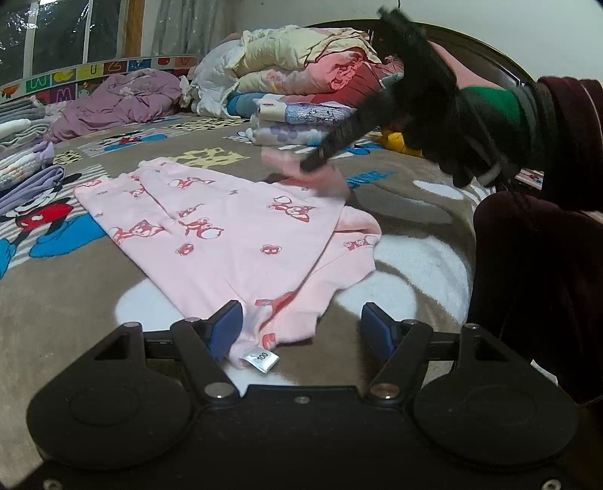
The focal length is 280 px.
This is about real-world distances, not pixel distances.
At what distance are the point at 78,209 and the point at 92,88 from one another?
1548 millimetres

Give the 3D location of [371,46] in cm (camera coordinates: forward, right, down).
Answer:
(104.3, 32.1, -91.6)

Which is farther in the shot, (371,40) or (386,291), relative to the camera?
(371,40)

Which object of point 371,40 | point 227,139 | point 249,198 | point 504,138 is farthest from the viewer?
point 371,40

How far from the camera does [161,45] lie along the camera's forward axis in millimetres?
1303

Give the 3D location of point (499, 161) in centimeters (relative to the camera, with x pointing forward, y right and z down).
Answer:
(19.0, 16.9, -7.1)

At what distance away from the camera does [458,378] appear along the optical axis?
57 mm

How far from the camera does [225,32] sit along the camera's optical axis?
157.9cm

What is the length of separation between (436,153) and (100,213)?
32.6cm

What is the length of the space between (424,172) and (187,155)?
426 millimetres

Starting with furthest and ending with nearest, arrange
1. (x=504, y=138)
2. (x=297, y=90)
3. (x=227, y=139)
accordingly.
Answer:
(x=297, y=90)
(x=227, y=139)
(x=504, y=138)

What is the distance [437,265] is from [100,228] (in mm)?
308

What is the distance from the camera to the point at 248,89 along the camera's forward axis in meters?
0.946

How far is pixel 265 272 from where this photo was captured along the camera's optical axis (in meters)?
0.182

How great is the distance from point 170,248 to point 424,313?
185 mm

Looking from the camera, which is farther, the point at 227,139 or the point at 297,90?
the point at 297,90

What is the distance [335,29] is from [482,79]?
1.982ft

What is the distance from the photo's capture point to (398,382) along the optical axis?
6.2 cm

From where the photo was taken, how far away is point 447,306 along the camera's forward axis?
180 millimetres

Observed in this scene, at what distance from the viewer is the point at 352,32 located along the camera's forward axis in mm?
873

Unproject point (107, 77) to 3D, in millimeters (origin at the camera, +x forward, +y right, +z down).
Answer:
(1131, -1154, -977)

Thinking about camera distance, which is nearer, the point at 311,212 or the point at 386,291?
the point at 386,291

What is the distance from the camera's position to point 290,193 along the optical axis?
281mm
